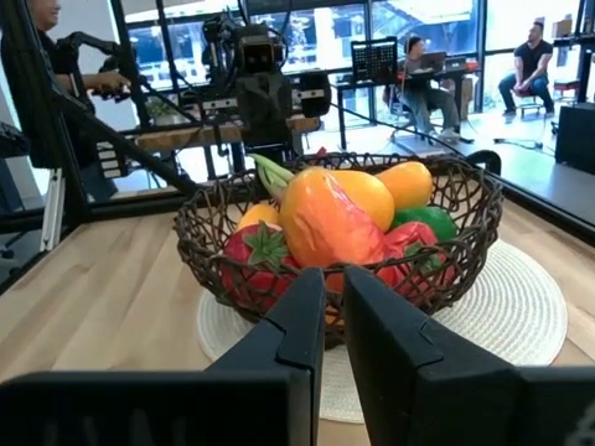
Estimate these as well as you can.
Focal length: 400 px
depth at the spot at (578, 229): 1.6ft
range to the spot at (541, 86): 13.6ft
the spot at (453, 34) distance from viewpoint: 14.5ft
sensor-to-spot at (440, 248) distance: 0.9ft
